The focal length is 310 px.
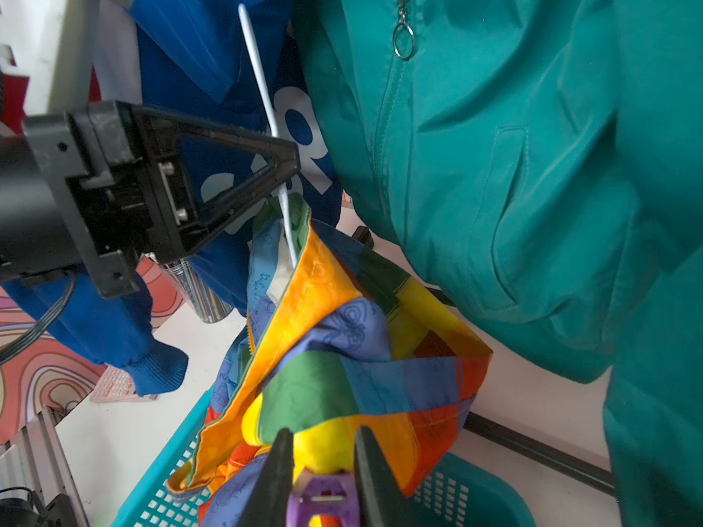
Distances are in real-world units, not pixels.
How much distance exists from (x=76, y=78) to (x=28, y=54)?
0.016 m

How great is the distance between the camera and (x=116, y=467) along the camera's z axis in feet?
1.472

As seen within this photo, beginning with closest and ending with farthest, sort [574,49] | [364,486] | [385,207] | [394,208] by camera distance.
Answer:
[364,486]
[574,49]
[394,208]
[385,207]

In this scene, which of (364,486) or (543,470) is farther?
(543,470)

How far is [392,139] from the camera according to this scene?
0.233 metres

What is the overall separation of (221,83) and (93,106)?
0.160m

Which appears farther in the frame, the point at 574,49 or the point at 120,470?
the point at 120,470

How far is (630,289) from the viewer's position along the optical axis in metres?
0.172

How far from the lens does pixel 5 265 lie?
126mm

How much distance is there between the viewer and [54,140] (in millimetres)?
101

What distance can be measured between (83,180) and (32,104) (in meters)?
0.047

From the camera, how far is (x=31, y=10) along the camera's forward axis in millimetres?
113

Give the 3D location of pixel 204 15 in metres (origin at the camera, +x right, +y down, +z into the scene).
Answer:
(-0.097, -0.151, 0.198)

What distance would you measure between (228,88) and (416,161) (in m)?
0.167

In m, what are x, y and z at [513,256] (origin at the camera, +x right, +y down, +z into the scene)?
(0.087, -0.004, 0.179)

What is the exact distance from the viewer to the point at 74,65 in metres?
0.127

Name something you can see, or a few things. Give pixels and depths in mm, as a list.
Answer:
- purple clothespin (321, 501): 87 mm

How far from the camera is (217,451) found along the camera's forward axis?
16.2 centimetres
